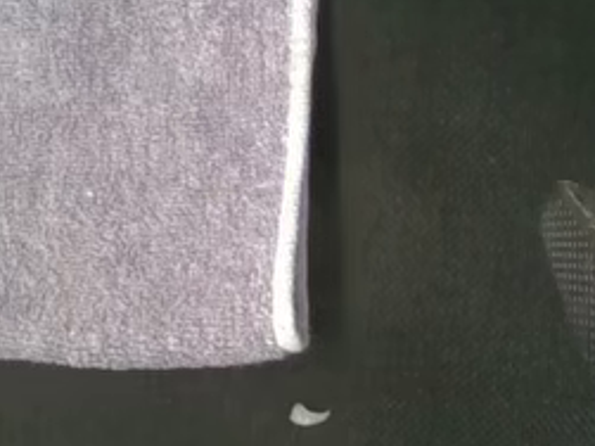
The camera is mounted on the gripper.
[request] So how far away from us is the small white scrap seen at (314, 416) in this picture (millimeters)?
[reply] 222 millimeters
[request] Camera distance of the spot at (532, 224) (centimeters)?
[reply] 21.6 centimeters
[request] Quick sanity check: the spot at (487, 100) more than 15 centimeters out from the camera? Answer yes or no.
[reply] Yes
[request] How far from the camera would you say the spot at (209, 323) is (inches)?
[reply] 8.8 inches
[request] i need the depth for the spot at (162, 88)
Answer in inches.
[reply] 9.0 inches
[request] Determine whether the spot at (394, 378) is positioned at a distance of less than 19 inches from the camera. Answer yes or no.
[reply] Yes
